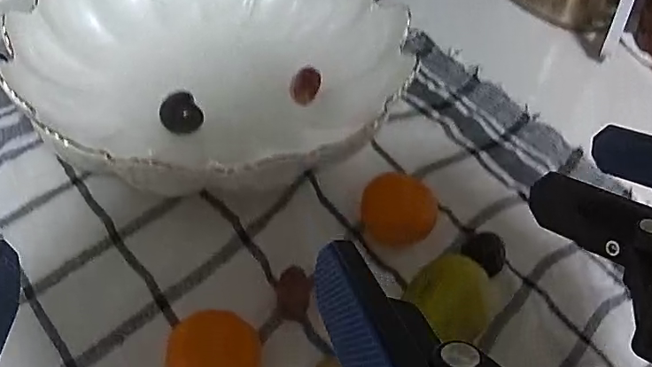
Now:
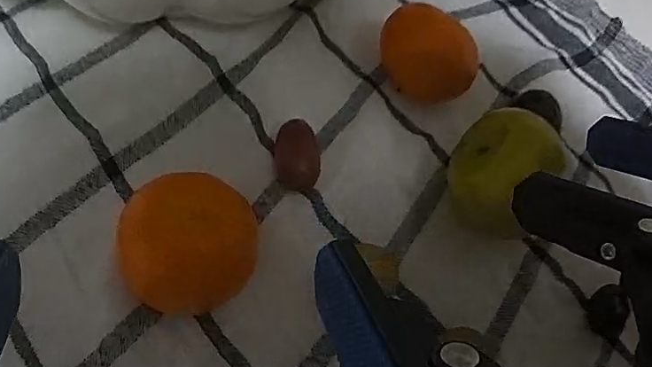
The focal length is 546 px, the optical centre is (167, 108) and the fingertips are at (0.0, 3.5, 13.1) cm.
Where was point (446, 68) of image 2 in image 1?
[411, 220]
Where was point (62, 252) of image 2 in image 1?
[127, 360]
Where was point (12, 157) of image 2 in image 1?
[90, 292]
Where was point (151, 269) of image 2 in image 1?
out of view
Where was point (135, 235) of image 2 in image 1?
[179, 350]
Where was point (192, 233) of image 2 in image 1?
[217, 351]
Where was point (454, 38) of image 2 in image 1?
[416, 198]
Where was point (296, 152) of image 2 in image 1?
[292, 290]
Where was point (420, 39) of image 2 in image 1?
[390, 201]
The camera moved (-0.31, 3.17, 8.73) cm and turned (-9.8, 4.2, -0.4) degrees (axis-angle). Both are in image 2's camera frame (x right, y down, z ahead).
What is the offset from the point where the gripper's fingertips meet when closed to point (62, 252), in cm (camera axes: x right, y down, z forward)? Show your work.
In image 1: (127, 360)
Lens distortion: large, but it has little effect on this depth
With the camera's turn undone = (127, 360) rotated by (9.8, -4.2, 0.4) degrees = (89, 255)
Disparity in x = 89 − 62 = 27 px
Pixels from centre = 89 − 167 = -78 px
Depth = (focal length × move right − pixels from centre × move ahead) ÷ disparity = (546 × (-0.31) − (-78) × 8.73) ÷ 27 = (-169.26 − (-680.94)) ÷ 27 = 511.68 ÷ 27 = 19.0 cm
Right of the camera ≈ -3.8 cm
Down from the camera ≈ 5.2 cm
From the fingertips = (right, down, depth) − fingertips = (-3.8, 5.2, 19.0) − (0.0, 3.5, 13.1) = (-3.8, 1.7, 5.9) cm
Between the fingers? no
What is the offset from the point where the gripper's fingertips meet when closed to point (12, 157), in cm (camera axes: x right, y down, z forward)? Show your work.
In image 1: (90, 292)
Lens distortion: small
With the camera's turn undone = (90, 292) rotated by (9.8, -4.2, 0.4) degrees = (52, 194)
Disparity in x = 52 − 12 = 40 px
Pixels from centre = 52 − 167 = -115 px
Depth = (focal length × move right − pixels from centre × move ahead) ÷ disparity = (546 × (-0.31) − (-115) × 8.73) ÷ 40 = (-169.26 − (-1003.95)) ÷ 40 = 834.69 ÷ 40 = 20.9 cm
Right of the camera ≈ -6.1 cm
Down from the camera ≈ 1.9 cm
From the fingertips = (right, down, depth) − fingertips = (-6.1, 1.9, 20.9) − (0.0, 3.5, 13.1) = (-6.1, -1.6, 7.8) cm
Between the fingers? no
